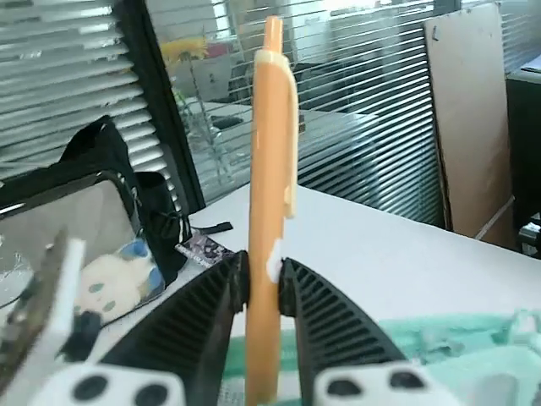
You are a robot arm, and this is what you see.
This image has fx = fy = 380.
Query: how far is the pen near (272, 151) from the spot at (414, 100) in real life
Give it in cm.
Result: Estimated: 127.1 centimetres.
Query: How far is the spot at (226, 117) away from the black bag near (101, 148) in cm?
Result: 38.1 centimetres or so.
Query: Report the depth value at the black bag near (101, 148). Give it in cm.
Result: The camera is 48.5 centimetres from the black bag near (101, 148).
Query: camera to the pen near (272, 151) longer than camera to the spot at (371, 189)?
Result: Nope.
Query: What's the range from the camera to the spot at (408, 24) in cm?
Result: I'd estimate 117.4 centimetres.
Query: Along the viewing direction, how far away is the spot at (412, 120) in cm?
Result: About 128.0 centimetres from the camera.
